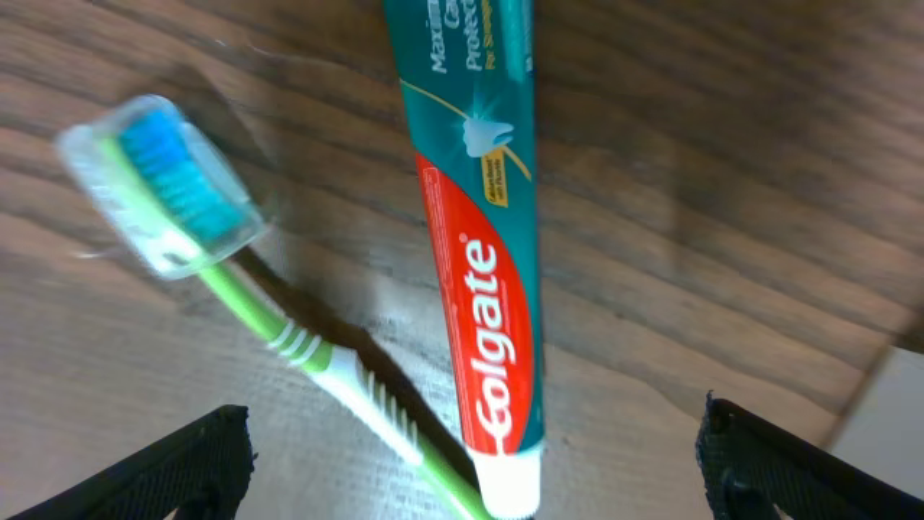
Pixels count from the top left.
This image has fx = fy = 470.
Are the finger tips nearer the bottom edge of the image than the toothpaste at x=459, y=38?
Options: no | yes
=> yes
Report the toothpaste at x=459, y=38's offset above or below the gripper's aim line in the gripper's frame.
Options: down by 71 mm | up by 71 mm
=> up by 71 mm
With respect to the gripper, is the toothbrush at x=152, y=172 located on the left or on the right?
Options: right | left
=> left
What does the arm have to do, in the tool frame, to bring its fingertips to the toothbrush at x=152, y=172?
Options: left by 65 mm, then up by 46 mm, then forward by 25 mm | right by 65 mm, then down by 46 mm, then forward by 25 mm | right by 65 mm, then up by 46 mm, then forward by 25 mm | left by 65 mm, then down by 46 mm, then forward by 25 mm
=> left by 65 mm, then up by 46 mm, then forward by 25 mm
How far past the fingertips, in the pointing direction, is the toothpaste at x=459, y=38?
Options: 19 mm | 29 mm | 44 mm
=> 29 mm
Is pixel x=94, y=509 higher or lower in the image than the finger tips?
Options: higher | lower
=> lower
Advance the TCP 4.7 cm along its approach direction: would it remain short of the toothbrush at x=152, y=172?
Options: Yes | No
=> No
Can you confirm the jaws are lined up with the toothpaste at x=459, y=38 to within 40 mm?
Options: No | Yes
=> No
